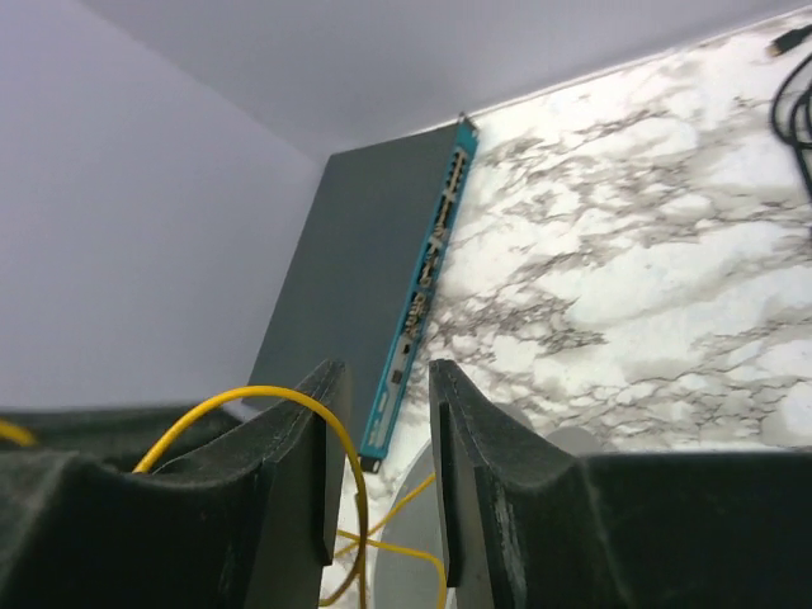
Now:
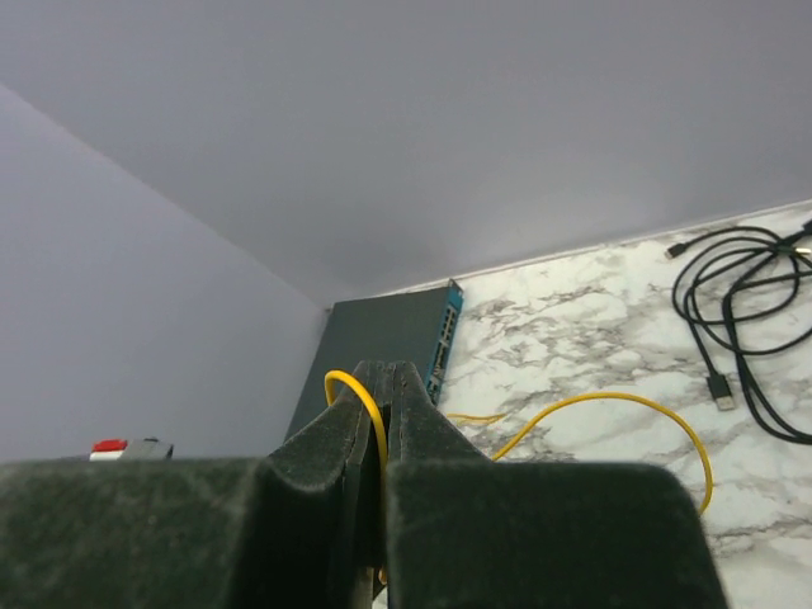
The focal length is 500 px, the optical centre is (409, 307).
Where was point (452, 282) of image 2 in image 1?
[463, 118]
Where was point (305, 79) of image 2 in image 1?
out of view
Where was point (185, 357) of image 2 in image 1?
[151, 219]
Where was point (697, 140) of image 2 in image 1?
out of view
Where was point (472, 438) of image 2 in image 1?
[475, 313]
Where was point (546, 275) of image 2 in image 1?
[587, 100]
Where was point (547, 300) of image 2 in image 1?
[586, 133]
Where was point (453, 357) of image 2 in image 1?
[462, 214]
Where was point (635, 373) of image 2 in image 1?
[699, 226]
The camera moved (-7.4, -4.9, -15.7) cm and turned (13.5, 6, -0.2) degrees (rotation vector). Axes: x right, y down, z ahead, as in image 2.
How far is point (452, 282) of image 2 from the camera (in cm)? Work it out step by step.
In image 1: (463, 118)
Lens distortion: small
With the camera's turn undone = (463, 118) rotated by (-13.5, -6, 0.2) degrees = (409, 245)
Shift in x = 409 − 452 = -43 px
Pixels from centre = 409 − 409 = 0 px
Depth = (focal length × move right − pixels from centre × move ahead) ÷ shift = (500 × (-7.4) − 0 × (-15.7)) ÷ (-43) = (-3700 − 0) ÷ (-43) = -3700 ÷ (-43) = 86.0 cm
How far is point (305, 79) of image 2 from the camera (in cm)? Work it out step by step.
In image 1: out of view, so can't triangulate
Estimated depth ≈ 62.9 cm
